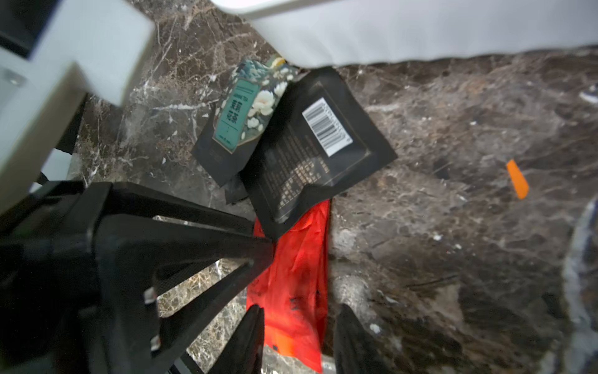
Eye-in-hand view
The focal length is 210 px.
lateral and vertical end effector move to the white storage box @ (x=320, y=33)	Right by 11 mm, then up by 106 mm
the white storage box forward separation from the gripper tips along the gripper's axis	58 mm
